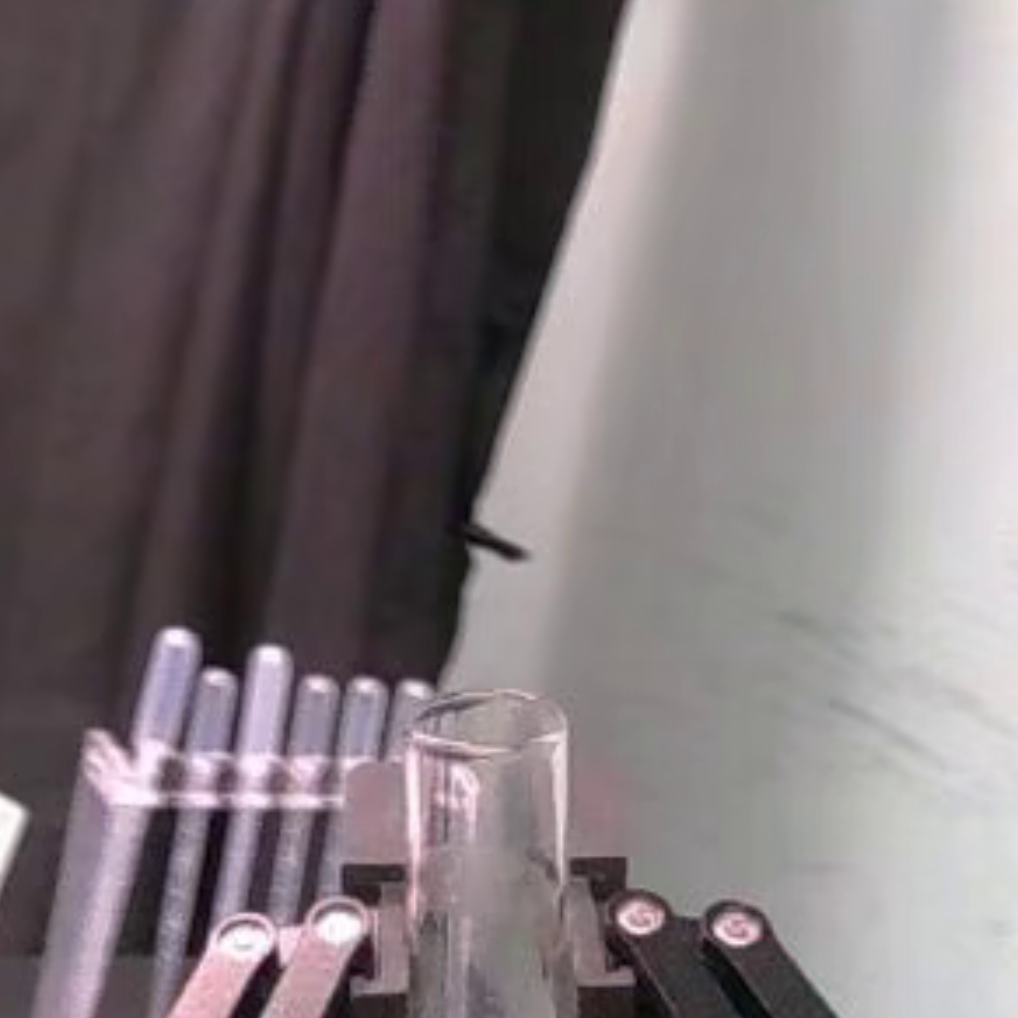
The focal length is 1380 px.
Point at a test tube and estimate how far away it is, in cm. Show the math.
Location: (488, 753)
Endpoints: (410, 890), (560, 886)
Span in pixels = sqrt((560 - 410)^2 + (890 - 886)^2) = 150 px
Actual span ≈ 1.6 cm
Depth = focal length * actual span / span in pixels = 1380 * 1.6 / 150 = 14.7 cm
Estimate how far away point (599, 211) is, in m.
1.412
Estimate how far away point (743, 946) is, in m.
0.145
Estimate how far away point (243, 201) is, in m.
1.075
